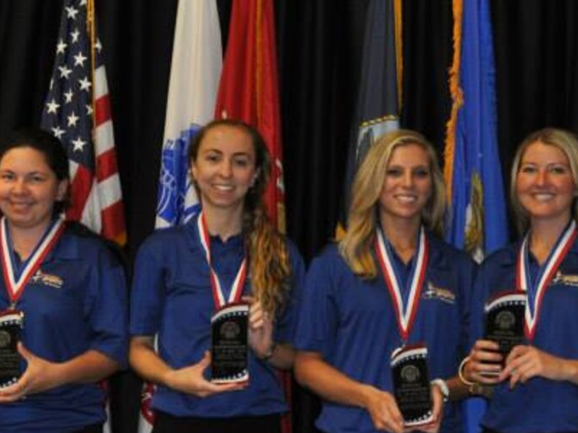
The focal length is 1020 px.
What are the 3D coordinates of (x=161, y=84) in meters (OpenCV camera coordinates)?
(-0.46, -0.47, 3.72)

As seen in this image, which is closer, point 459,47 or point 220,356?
point 220,356

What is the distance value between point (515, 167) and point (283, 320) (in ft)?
2.51

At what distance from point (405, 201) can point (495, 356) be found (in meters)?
0.51

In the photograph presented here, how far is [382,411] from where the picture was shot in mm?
2494

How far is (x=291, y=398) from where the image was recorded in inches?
137

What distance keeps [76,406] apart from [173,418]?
278 mm

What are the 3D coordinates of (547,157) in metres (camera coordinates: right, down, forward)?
(0.69, -0.16, 2.73)

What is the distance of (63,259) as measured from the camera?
2848mm

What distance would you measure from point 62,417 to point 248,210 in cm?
76

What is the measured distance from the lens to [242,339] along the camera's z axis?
2.56 meters

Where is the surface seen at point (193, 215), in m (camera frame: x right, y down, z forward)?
(-0.30, 0.00, 3.21)

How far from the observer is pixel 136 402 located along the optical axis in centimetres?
351

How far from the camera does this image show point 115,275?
2.87m

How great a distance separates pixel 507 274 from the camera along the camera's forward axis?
2.77 m

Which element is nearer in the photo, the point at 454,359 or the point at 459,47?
the point at 454,359

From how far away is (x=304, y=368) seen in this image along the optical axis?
8.73 feet

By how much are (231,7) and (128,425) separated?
4.97ft

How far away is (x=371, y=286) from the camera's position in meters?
2.68

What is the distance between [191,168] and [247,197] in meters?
0.28

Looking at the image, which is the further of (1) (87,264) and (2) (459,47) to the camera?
(2) (459,47)
